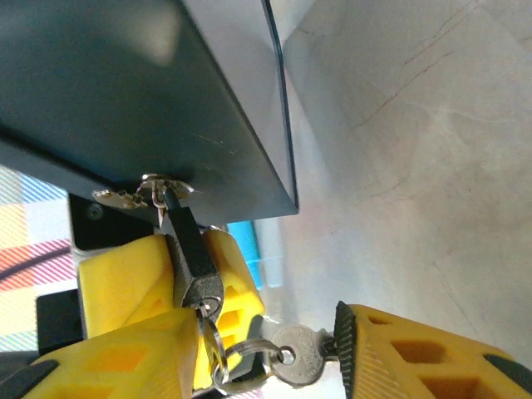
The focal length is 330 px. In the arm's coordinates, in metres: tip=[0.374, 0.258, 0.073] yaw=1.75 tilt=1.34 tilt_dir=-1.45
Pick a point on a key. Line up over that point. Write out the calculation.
Key: pixel (307, 348)
Spot straight below the gripper: (447, 289)
Gap right in the picture ≈ 0.002 m
Gap up in the picture ≈ -0.011 m
Picture right, in the arm's axes = (cos(yaw), sin(yaw)) = (cos(1.75), sin(1.75)) = (-0.178, 0.984)
Picture up, in the arm's axes = (-sin(yaw), cos(yaw)) = (-0.984, -0.178)
Move = gap right * picture right + gap up * picture up = 0.002 * (-0.178, 0.984) + (-0.011) * (-0.984, -0.178) = (0.010, 0.004) m
Target = tip + move = (0.374, 0.258) + (0.010, 0.004) = (0.384, 0.262) m
Length of the move = sqrt(0.010^2 + 0.004^2) = 0.011 m
Lined up to begin with (within 0.02 m)? 0.011 < 0.02, so yes
